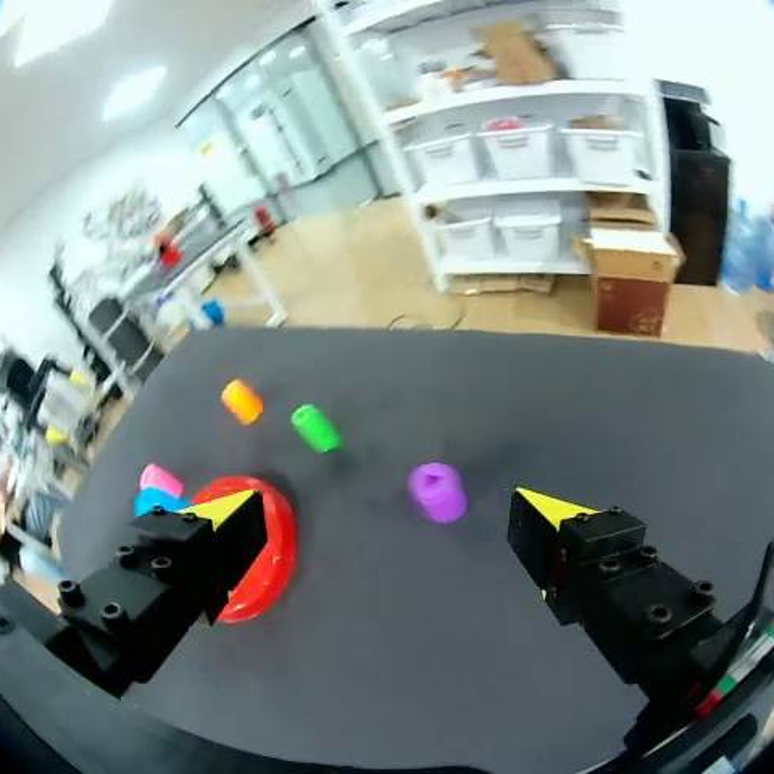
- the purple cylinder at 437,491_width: 38mm.
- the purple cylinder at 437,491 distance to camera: 239mm.
